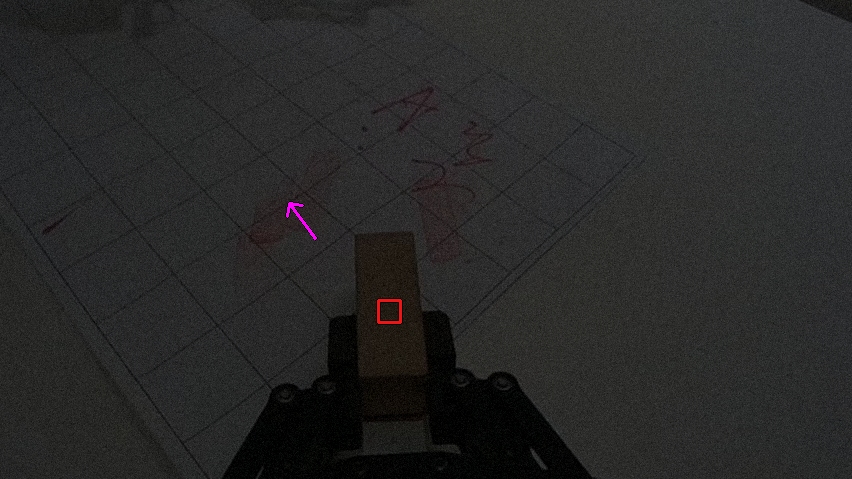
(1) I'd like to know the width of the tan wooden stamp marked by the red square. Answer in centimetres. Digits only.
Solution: 1.8
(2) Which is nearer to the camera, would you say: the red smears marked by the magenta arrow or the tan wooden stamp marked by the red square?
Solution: tan wooden stamp
